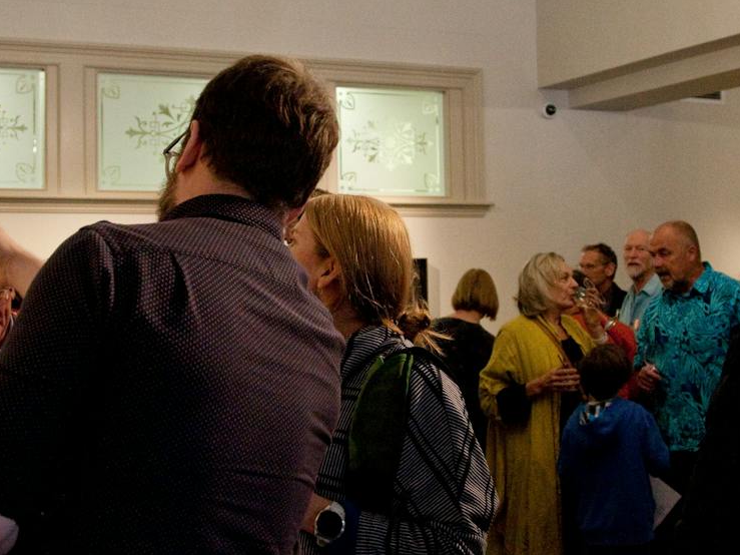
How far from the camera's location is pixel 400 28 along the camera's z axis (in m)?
7.85

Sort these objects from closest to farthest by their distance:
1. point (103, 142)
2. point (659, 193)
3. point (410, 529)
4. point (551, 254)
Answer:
point (410, 529) < point (551, 254) < point (103, 142) < point (659, 193)

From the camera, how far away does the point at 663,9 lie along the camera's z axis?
7221mm

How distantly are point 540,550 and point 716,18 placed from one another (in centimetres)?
366

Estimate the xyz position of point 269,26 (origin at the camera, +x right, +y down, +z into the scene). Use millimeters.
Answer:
(-632, -1578, 7459)

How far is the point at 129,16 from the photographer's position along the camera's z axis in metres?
7.10

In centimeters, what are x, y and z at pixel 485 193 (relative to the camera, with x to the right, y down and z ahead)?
(77, -56, 805)

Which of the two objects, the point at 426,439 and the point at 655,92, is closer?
the point at 426,439

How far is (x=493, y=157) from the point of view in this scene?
320 inches

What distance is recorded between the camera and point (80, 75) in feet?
22.8

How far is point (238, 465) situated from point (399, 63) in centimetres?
676

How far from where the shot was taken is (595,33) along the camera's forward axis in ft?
25.5

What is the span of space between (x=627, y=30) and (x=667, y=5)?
364mm

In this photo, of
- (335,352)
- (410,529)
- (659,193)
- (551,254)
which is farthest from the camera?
(659,193)

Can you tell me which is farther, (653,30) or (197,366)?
(653,30)

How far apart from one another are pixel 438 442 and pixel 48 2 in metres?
5.68

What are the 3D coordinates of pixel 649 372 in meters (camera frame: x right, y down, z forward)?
(1.12, 0.38, 4.84)

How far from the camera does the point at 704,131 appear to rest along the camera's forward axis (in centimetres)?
896

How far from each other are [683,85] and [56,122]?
12.7 ft

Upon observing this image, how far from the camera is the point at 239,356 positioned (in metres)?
1.25

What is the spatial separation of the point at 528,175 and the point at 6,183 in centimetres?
350

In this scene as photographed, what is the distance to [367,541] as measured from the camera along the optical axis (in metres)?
1.83

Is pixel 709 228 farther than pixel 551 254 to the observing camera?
Yes
